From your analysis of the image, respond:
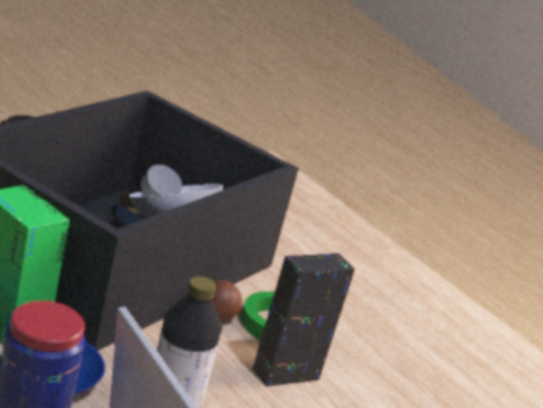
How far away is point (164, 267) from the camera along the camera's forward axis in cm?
145.5

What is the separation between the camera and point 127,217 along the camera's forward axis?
1.704 m

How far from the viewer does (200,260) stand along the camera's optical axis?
5.009 ft

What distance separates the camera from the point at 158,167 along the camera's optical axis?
1.706m

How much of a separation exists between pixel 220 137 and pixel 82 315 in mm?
419

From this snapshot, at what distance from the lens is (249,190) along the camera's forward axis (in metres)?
1.553

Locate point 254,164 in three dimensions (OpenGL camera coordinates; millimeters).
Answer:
(-25, 59, -1678)

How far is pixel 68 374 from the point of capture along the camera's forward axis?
3.863 ft

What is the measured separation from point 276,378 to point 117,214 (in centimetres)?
43.5

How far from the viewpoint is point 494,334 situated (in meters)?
1.705

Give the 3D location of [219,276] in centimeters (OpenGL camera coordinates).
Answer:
(-7.5, -10.3, -159.3)

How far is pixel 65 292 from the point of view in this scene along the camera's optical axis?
1.408 metres
